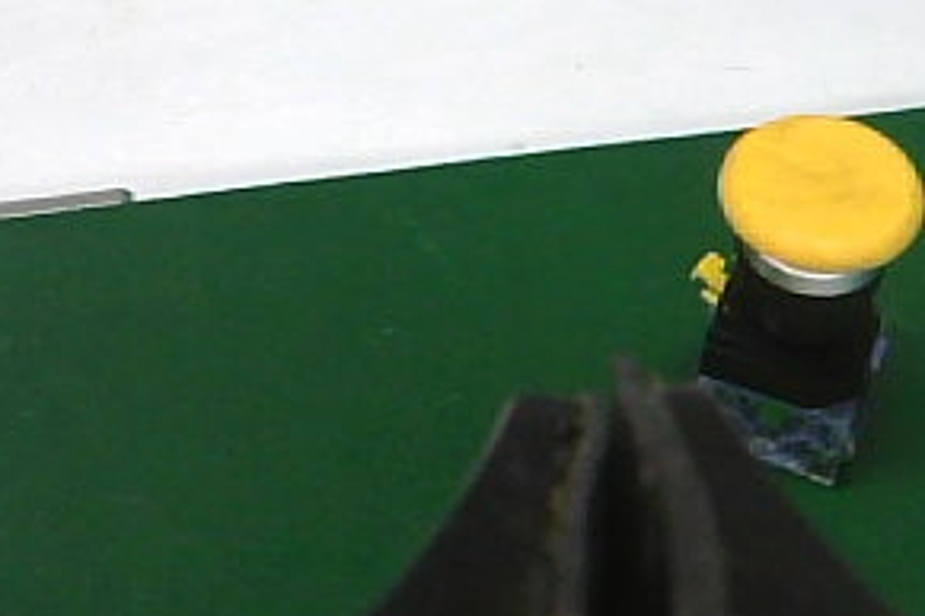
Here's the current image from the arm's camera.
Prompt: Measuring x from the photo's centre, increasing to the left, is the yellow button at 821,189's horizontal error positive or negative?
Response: negative

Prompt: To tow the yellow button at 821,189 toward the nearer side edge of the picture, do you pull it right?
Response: yes

